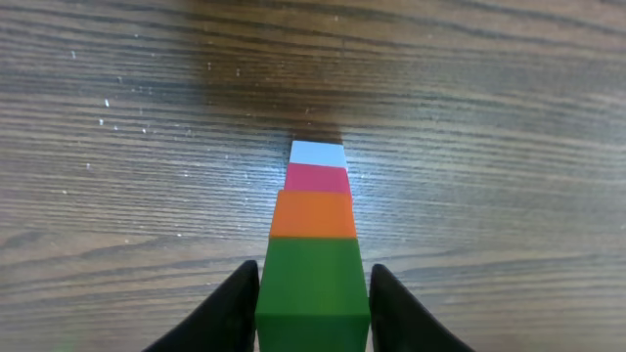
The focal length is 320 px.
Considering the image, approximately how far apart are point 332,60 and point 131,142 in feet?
0.351

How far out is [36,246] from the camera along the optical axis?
191 millimetres

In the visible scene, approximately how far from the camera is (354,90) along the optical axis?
149 mm

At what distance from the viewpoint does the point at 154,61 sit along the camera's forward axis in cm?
14.2

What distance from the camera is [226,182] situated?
171mm

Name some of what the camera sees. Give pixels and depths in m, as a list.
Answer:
- pink-red cube (318,180): 0.120 m
- table (116,116): 0.154 m
- pale blue cube (318,154): 0.147 m
- orange cube (313,215): 0.100 m
- green cube (313,274): 0.081 m

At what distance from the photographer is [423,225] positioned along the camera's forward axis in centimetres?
18.5

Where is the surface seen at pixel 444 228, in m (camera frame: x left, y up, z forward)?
(-0.078, -0.029, 0.187)

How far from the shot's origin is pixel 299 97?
0.494 feet

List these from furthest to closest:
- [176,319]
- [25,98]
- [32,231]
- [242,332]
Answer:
[176,319]
[32,231]
[25,98]
[242,332]

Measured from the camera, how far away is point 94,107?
5.98 inches

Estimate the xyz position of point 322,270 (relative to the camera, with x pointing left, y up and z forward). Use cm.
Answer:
(-0.3, -2.3, 8.3)

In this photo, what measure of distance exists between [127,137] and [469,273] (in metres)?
0.213

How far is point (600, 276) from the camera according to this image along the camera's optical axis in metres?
0.206

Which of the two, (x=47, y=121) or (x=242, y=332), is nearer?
(x=242, y=332)

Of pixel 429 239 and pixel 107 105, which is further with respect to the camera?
pixel 429 239

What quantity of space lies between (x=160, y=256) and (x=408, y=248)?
15.1 cm

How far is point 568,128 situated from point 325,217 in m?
0.142
